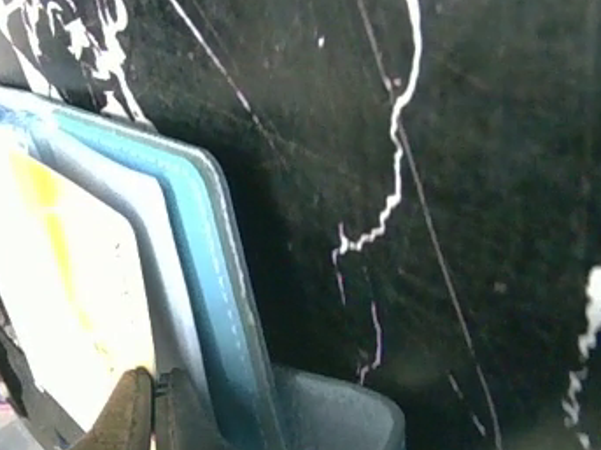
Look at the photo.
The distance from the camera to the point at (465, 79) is 7.7cm.
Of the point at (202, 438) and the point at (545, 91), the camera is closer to the point at (545, 91).
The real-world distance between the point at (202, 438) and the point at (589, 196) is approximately 5.7cm.
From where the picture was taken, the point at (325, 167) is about 10.0cm away.
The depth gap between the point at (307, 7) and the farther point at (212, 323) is 3.4cm.
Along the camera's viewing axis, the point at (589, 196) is 7.3cm out.
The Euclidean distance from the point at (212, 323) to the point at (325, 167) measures 3.5cm.
